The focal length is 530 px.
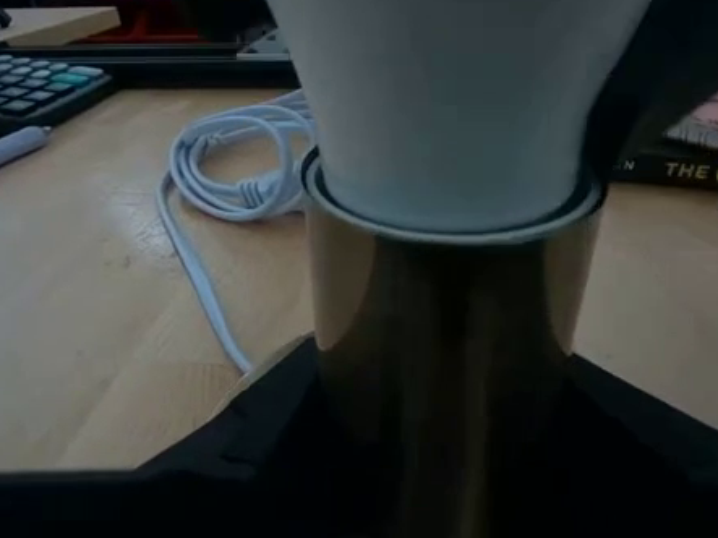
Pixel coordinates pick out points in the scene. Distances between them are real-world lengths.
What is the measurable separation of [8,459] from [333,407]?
11.3cm

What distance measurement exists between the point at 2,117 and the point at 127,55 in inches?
4.16

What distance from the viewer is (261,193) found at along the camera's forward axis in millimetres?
214

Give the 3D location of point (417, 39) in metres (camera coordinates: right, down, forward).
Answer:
(0.005, -0.021, 0.049)

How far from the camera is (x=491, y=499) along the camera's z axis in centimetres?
8.1

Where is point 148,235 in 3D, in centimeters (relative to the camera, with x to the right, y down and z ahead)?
(-8.5, -1.3, 21.5)

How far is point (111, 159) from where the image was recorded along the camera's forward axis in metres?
0.27

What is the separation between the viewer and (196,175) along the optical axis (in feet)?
0.76

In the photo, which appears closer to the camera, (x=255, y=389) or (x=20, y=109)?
(x=255, y=389)

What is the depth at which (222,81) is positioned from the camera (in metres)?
0.35

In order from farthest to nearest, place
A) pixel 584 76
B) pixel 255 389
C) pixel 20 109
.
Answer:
pixel 20 109, pixel 255 389, pixel 584 76

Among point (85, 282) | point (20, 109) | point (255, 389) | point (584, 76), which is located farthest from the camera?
point (20, 109)

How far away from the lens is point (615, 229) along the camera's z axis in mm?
203

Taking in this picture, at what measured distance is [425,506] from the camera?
81 millimetres

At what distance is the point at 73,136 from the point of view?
0.983 ft

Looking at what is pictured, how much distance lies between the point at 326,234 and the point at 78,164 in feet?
0.83

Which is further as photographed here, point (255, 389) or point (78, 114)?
point (78, 114)

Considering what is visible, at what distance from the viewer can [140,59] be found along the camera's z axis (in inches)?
14.01

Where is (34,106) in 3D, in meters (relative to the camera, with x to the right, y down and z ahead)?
(-0.179, -0.090, 0.297)

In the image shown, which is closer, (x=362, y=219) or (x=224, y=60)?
(x=362, y=219)

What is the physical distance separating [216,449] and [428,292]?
1.25 inches

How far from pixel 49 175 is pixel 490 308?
0.871ft
